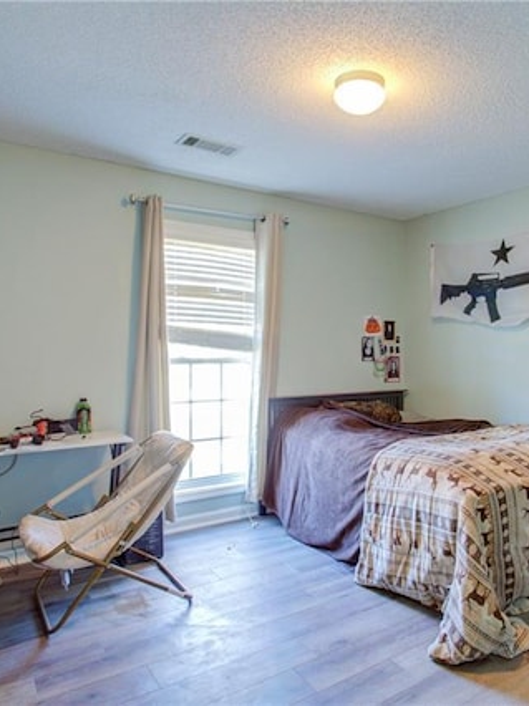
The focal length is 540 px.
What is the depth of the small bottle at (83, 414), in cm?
328.7
